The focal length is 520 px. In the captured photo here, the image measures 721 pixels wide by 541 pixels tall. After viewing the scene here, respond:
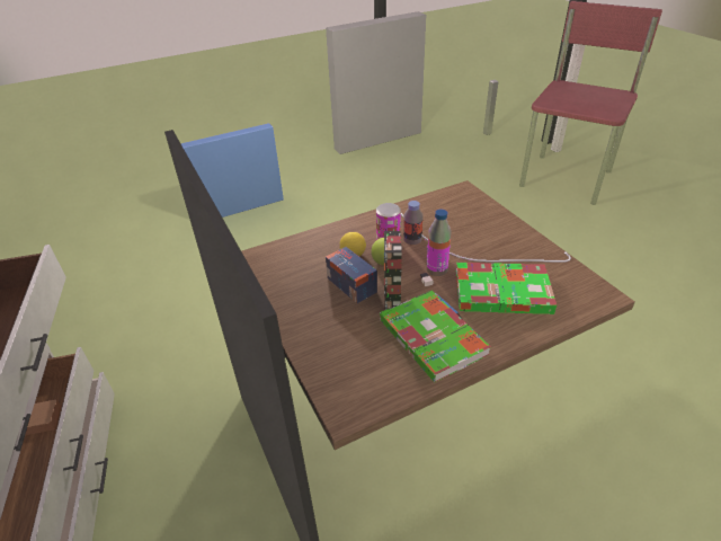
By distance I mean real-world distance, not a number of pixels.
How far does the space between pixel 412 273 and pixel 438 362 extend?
32.8 cm

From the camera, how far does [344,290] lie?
1.311 m

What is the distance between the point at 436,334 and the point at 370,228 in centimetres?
47.9

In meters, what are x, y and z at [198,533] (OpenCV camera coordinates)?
(-0.459, 0.747, 1.475)

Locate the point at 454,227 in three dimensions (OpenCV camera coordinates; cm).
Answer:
(27.6, -12.7, 152.5)

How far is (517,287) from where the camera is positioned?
1.268 metres

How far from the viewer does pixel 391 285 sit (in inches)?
47.65

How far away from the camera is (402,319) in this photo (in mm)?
1203

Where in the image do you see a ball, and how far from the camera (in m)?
[354, 242], 1.377 m

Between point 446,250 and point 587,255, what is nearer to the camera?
point 446,250

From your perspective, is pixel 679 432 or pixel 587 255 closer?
pixel 679 432

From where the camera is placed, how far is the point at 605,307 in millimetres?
1248

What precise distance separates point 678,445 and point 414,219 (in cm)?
112.3

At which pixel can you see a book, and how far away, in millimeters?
(505,289), 1266 millimeters

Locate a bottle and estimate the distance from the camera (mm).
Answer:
(412, 223), 1421 mm

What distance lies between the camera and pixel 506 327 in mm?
1207

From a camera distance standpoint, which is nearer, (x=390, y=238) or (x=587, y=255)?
(x=390, y=238)

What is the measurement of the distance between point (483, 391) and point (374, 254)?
0.763 m

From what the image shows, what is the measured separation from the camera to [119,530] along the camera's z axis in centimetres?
149.0

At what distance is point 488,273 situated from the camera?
4.310 ft
